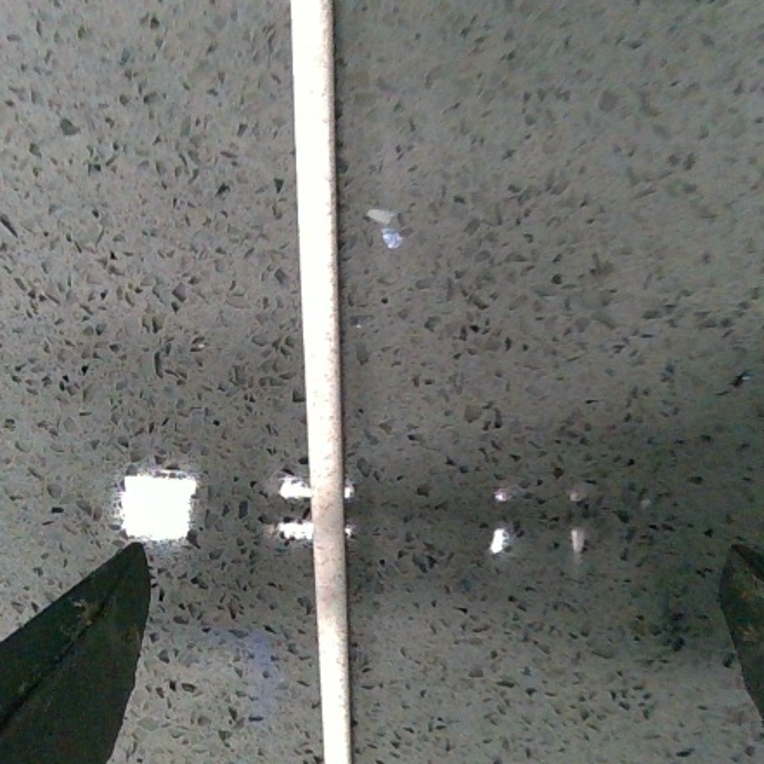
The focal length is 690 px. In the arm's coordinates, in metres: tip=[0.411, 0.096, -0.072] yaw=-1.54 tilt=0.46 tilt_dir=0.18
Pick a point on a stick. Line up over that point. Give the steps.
Stick: at (321, 401)
Where the gripper would land: (417, 521)
Error right in the image ~ -0.017 m
Error up in the image ~ 0.023 m
Image right, in the arm's axes = (cos(yaw), sin(yaw)) = (cos(-1.54), sin(-1.54)) = (0.031, -1.000)
Image up, in the arm's axes = (-sin(yaw), cos(yaw)) = (1.000, 0.031)
Move = error right * image right + error up * image up = -0.017 * (0.031, -1.000) + 0.023 * (1.000, 0.031) = (0.022, 0.018) m
Goal = tip + move = (0.411, 0.096) + (0.022, 0.018) = (0.433, 0.114) m
Distance to move = sqrt(0.022**2 + 0.018**2) = 0.028 m
Lined up to begin with (within 0.02 m)? 0.028 >= 0.02, so no
